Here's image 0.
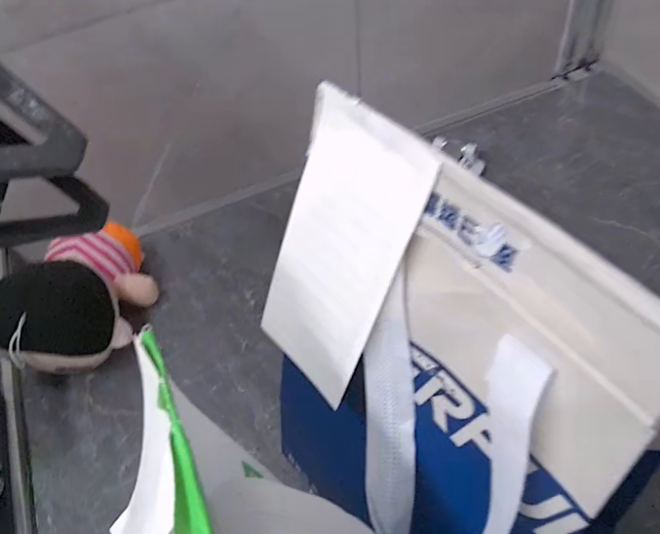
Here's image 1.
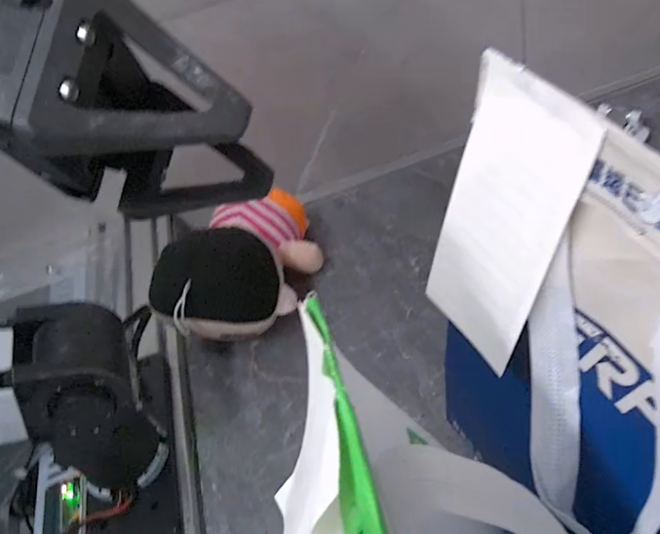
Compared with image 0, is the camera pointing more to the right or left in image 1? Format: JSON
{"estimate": "left"}
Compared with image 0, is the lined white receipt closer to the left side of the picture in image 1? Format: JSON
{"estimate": "no"}
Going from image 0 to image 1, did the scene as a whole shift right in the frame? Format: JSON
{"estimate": "yes"}
